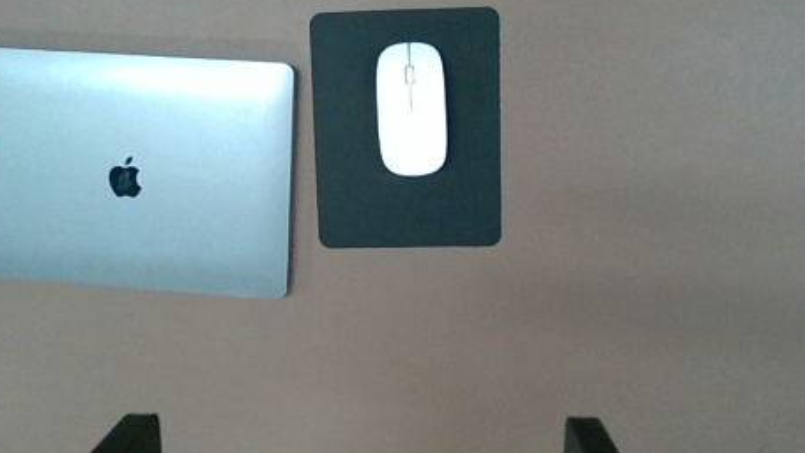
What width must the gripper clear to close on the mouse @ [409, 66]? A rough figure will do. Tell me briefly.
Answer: Best guess: 6 cm.
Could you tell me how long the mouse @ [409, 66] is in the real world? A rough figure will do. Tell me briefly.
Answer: It's about 11 cm long.
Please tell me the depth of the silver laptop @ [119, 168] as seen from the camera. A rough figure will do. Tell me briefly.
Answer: Somewhere near 62 cm.
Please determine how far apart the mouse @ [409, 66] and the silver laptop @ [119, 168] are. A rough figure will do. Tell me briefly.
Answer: That's roughly 28 cm.
